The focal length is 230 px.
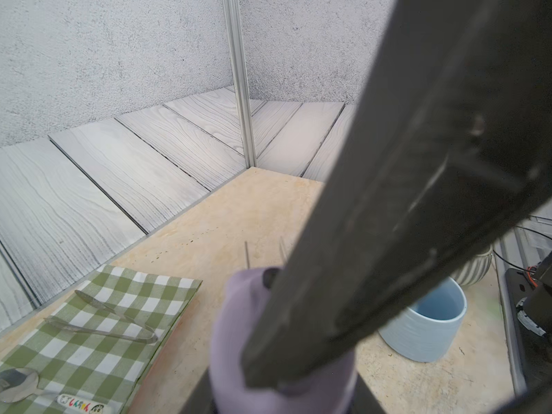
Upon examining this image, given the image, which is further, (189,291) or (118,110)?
(118,110)

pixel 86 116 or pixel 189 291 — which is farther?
pixel 86 116

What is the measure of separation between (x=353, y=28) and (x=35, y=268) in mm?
802

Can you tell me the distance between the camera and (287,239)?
522mm

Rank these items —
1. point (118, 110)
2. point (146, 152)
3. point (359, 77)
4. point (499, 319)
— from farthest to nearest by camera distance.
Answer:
point (359, 77), point (146, 152), point (118, 110), point (499, 319)

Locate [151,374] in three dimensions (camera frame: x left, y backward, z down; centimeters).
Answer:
(17.3, -30.7, 21.8)

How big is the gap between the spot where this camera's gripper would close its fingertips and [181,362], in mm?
304

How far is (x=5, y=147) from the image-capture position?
14.32 inches

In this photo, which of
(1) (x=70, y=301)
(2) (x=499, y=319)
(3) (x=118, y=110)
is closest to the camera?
(2) (x=499, y=319)

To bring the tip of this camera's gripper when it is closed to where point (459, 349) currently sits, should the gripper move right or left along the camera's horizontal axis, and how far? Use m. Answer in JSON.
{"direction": "right", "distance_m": 0.262}

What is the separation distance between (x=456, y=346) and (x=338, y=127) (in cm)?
54.1

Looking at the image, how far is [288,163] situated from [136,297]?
0.579 metres

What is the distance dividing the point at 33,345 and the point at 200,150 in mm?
512

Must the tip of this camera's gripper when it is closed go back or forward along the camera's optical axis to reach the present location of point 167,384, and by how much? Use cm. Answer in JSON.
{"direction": "forward", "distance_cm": 20.4}

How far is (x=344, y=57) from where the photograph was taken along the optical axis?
23.83 inches

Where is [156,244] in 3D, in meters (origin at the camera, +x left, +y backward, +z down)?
(0.274, -0.523, 0.081)

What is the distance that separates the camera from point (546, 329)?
0.321 meters

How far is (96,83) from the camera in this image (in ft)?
1.492

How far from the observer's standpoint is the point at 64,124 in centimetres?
42.5

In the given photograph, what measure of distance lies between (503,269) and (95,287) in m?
0.745

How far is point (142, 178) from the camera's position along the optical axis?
54.8 cm

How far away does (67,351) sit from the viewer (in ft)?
1.059

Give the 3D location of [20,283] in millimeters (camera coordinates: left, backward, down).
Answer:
(437, -385, 122)

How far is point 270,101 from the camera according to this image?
74.6 centimetres

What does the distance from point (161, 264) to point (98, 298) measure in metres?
0.114

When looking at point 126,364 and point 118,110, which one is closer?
point 126,364

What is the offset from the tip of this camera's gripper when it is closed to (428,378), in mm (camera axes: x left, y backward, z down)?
(-200, -201, 156)
